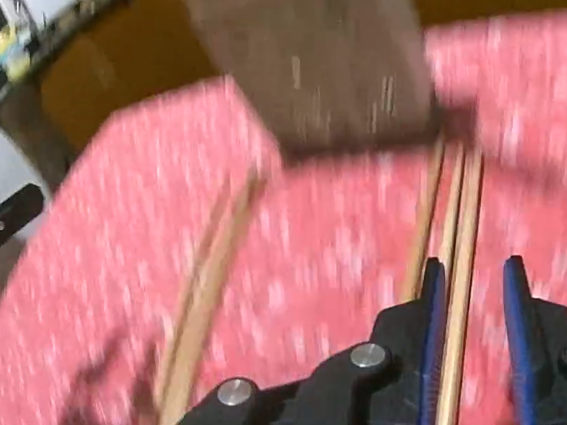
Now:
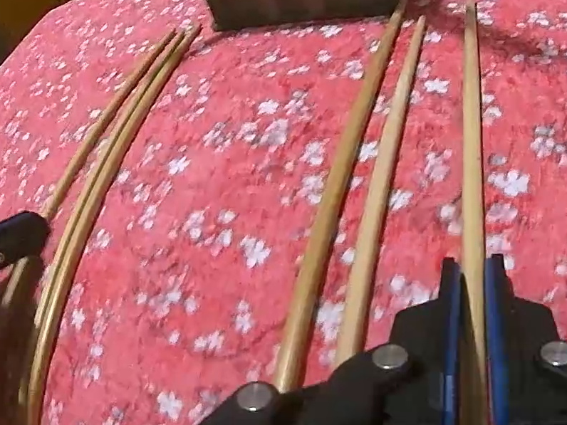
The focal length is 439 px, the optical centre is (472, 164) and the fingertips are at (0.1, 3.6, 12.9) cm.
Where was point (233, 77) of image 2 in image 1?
[309, 215]
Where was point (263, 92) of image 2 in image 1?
[336, 231]
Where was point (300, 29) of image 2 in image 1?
[357, 163]
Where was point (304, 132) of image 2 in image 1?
[375, 268]
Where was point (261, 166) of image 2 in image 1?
[345, 297]
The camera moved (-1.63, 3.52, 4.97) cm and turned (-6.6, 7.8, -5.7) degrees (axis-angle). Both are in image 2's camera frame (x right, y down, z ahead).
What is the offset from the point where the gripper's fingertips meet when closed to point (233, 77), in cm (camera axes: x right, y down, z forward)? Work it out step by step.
Match in image 1: (309, 215)
Lens distortion: too large to triangulate
Depth ≈ 20.5 cm
Right of the camera ≈ -12.7 cm
Down from the camera ≈ -4.6 cm
Offset = (right, down, depth) - fingertips = (-12.7, -4.6, 20.5) - (0.1, 3.6, 12.9) = (-12.8, -8.2, 7.6) cm
Is that point where the fingertips would close? no
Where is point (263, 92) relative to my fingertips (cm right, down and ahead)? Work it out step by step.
Match in image 1: (336, 231)
Lens distortion: too large to triangulate
Depth ≈ 19.5 cm
Right of the camera ≈ -10.2 cm
Down from the camera ≈ -3.5 cm
Offset = (right, down, depth) - fingertips = (-10.2, -3.5, 19.5) - (0.1, 3.6, 12.9) = (-10.3, -7.1, 6.6) cm
Is that point where the fingertips would close? no
